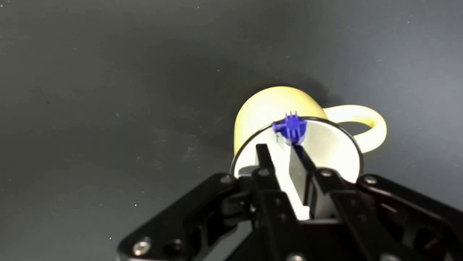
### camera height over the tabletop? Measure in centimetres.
24.1

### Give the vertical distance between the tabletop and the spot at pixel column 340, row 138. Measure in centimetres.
8.7

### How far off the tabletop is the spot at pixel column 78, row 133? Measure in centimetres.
0.0

